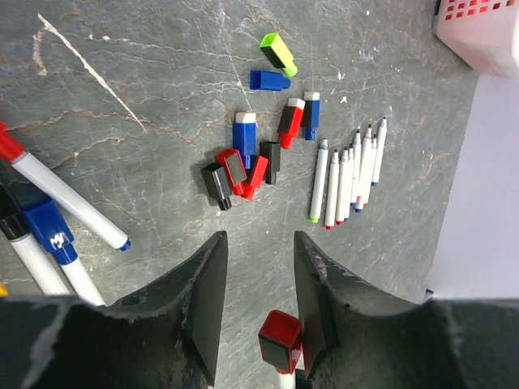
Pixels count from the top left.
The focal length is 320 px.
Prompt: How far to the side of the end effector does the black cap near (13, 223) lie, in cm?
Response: left: 10.9 cm

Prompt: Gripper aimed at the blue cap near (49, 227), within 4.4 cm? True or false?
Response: false

